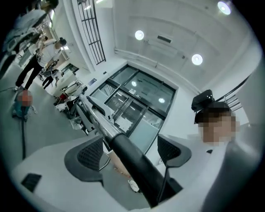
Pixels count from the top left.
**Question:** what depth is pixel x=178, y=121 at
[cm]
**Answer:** 232.3cm

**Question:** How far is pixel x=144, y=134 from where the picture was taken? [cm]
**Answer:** 247.7cm

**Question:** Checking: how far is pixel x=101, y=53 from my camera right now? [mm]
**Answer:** 3079mm

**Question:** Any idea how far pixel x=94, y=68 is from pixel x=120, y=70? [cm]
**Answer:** 169.1cm

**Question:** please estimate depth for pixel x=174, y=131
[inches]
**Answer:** 85.6in

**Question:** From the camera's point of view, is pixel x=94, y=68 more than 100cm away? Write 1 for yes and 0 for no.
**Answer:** 1

